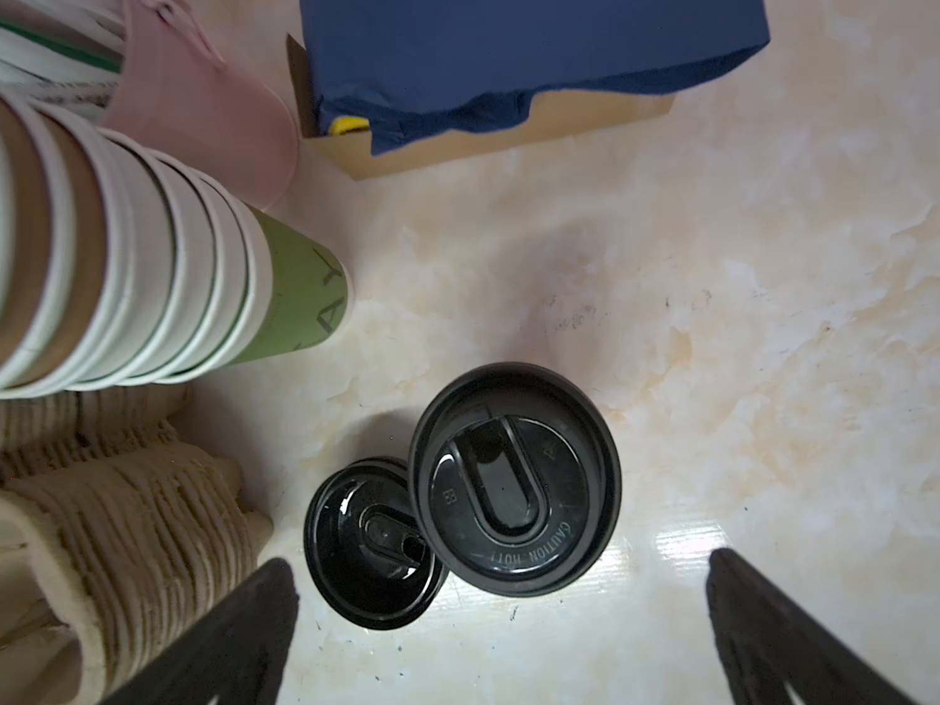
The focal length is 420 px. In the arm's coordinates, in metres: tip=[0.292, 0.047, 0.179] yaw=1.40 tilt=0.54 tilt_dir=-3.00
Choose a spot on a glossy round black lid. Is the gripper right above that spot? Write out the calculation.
Glossy round black lid: pixel (514, 480)
Going straight down, the gripper lands at: (535, 490)
Gap right in the picture ≈ -0.008 m
Gap up in the picture ≈ 0.004 m
Picture right, in the arm's axes = (cos(yaw), sin(yaw)) = (cos(1.40), sin(1.40)) = (0.170, 0.985)
Picture up, in the arm's axes = (-sin(yaw), cos(yaw)) = (-0.985, 0.170)
Move = gap right × picture right + gap up × picture up = -0.008 × (0.170, 0.985) + 0.004 × (-0.985, 0.170) = (-0.005, -0.007) m
Target = tip + move = (0.292, 0.047) + (-0.005, -0.007) = (0.287, 0.040) m
Distance to move = √((-0.005)² + (-0.007)²) = 0.009 m
Lined up (within 0.02 m)? 0.009 < 0.02, so yes
